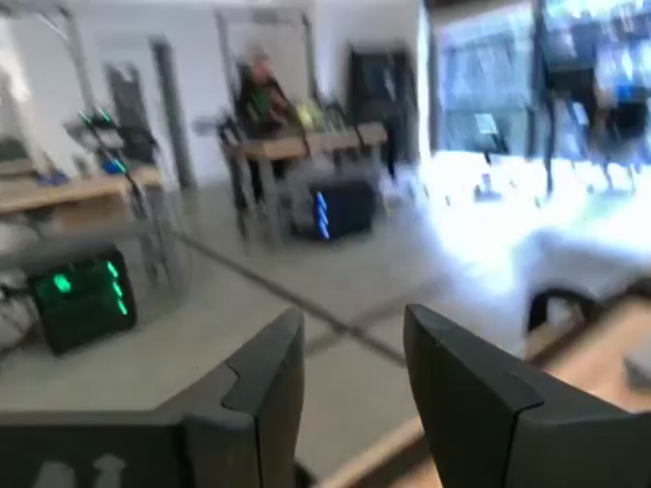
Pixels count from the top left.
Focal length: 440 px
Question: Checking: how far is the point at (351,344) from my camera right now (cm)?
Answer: about 213.0 cm

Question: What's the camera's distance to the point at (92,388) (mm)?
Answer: about 1979 mm

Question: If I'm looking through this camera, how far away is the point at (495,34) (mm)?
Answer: about 4665 mm

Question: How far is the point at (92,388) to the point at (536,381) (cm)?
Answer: about 230.4 cm

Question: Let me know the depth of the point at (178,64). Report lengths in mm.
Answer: about 4559 mm

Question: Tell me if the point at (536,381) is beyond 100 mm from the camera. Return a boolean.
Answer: false

